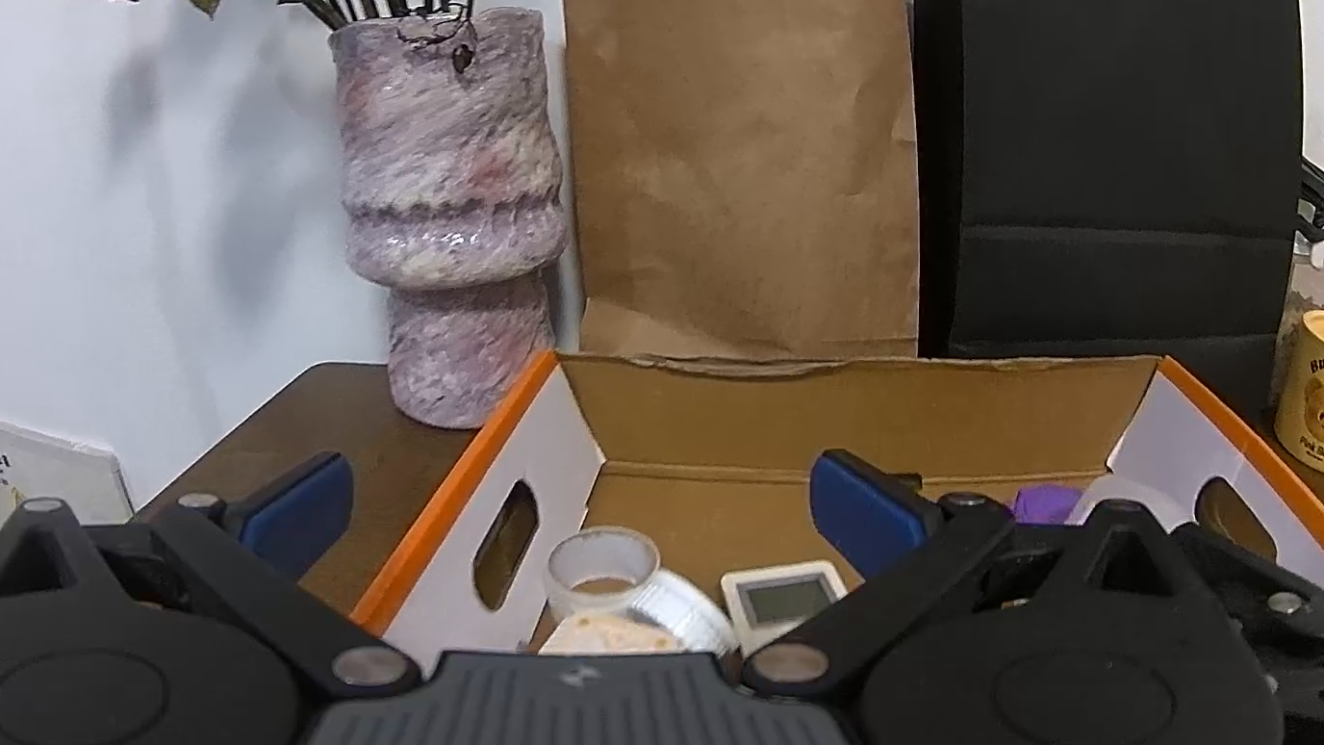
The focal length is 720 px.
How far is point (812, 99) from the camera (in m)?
0.37
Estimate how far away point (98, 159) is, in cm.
56.3
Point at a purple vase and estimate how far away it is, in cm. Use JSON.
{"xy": [450, 177], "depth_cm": 36.3}
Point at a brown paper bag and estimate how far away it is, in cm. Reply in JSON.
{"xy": [744, 160], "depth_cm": 38.9}
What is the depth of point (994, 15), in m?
0.30
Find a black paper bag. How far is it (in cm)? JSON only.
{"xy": [1107, 43], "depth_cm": 28.7}
